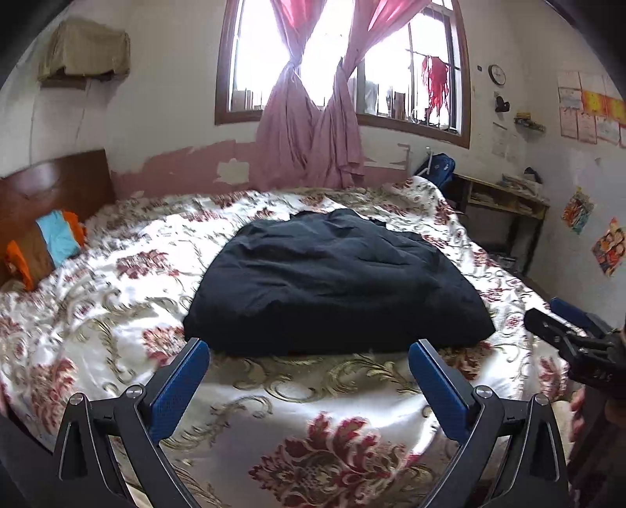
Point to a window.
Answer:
[391,58]

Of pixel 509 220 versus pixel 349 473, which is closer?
pixel 349 473

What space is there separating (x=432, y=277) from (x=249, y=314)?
300 mm

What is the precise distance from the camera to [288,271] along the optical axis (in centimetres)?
34.5

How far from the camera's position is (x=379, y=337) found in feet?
1.053

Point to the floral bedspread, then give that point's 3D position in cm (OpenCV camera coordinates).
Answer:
[321, 442], at (1.2, 18.3, 21.2)

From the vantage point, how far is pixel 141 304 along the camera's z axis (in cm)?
38.6

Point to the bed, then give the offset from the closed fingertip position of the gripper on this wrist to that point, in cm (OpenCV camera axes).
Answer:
(117,312), offset (-37.2, 4.2, 22.2)

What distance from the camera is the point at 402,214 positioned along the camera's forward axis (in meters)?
1.157

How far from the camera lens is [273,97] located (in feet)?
3.751

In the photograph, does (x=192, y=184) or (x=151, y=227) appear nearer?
(x=151, y=227)

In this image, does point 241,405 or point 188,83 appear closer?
point 241,405

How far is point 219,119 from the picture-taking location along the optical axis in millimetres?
1193

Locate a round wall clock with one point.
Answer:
[497,74]

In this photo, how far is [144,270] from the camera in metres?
0.467

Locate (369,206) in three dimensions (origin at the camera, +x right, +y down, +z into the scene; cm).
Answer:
(30.2, -33.2, 116.3)

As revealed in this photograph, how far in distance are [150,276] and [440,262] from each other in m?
0.638

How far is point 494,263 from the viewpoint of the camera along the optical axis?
70.3cm

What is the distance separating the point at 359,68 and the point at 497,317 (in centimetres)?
156.7

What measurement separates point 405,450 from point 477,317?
0.906ft

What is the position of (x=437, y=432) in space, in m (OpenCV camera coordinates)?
(0.149, 0.188, 0.206)

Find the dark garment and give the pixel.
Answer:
(336, 281)
